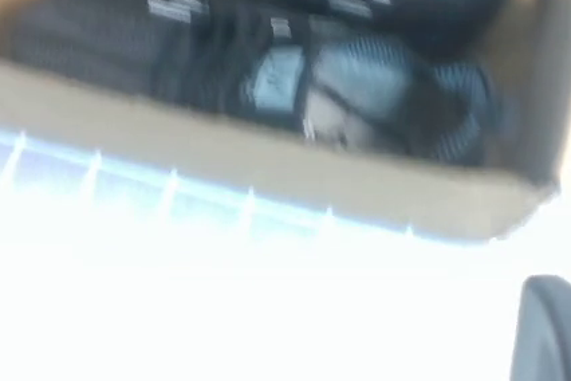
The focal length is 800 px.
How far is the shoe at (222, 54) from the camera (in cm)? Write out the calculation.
Actual span ≈ 26.0 cm
Edges: (29, 4), (493, 124)
Span in pixels = √((493 - 29)² + (124 - 4)²) = 479 px
Distance = focal length · actual span / span in pixels = 800 · 26.0 / 479 = 43.4 cm
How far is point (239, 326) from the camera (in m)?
0.46
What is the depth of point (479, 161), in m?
0.44
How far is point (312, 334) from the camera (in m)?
0.46
